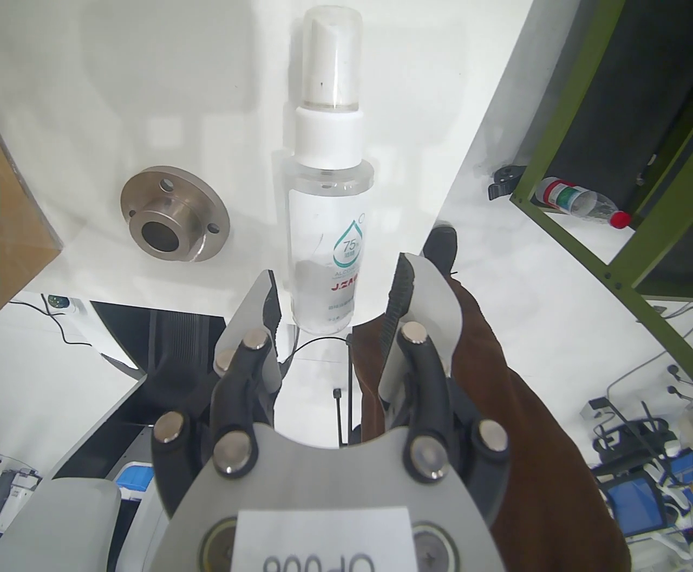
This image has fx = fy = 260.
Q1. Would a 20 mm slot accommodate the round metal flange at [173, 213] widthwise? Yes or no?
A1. No.

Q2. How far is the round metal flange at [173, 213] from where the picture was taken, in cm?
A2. 12.5 cm.

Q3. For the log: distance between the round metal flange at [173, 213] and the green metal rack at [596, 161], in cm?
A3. 88.8 cm.

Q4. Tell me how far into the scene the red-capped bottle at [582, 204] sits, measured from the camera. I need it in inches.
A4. 21.4 in.

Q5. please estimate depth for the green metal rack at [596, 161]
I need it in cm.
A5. 56.9 cm.

